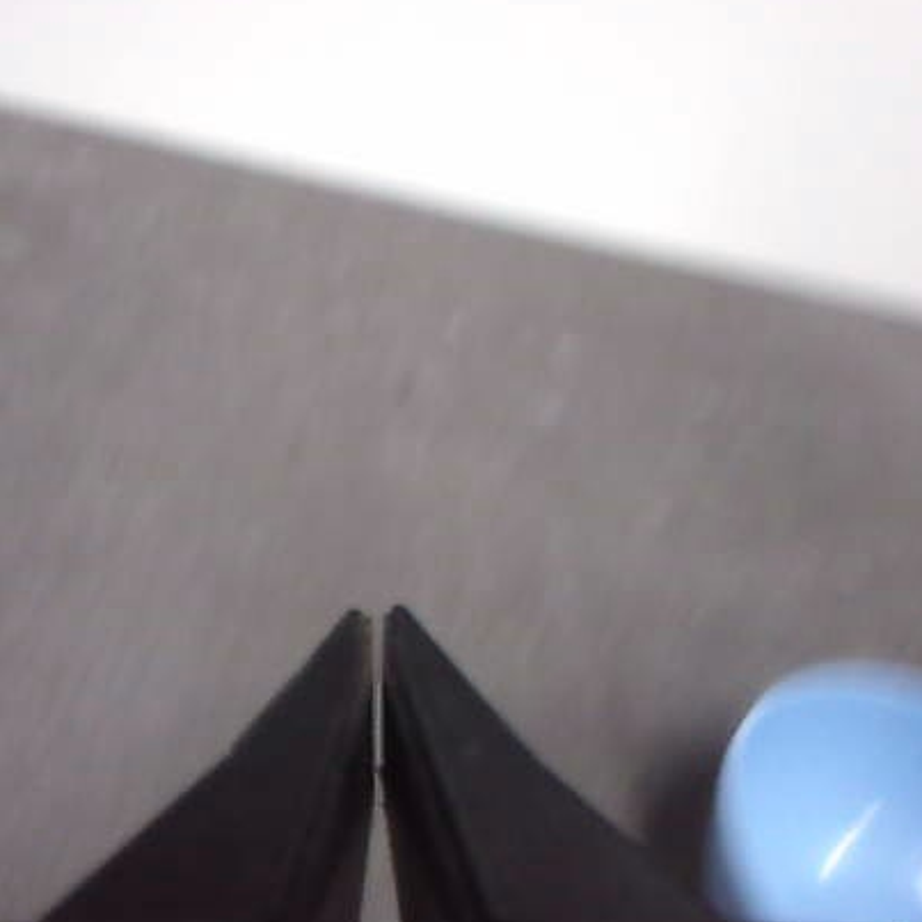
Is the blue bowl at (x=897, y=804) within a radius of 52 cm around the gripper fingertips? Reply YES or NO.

YES

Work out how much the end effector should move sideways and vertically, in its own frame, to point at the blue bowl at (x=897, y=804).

right by 15.5 cm, down by 15.5 cm

